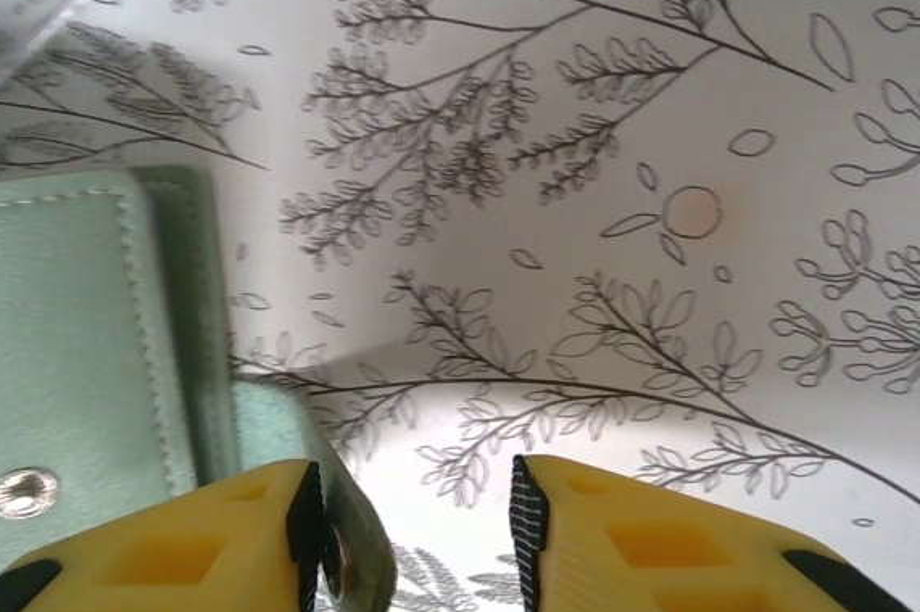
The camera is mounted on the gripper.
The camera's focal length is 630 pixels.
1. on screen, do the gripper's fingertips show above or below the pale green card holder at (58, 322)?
below
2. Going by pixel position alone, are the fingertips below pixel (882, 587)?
no
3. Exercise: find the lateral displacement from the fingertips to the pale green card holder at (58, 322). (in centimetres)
left 5.7 centimetres
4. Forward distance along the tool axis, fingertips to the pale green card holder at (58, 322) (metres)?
0.015 metres
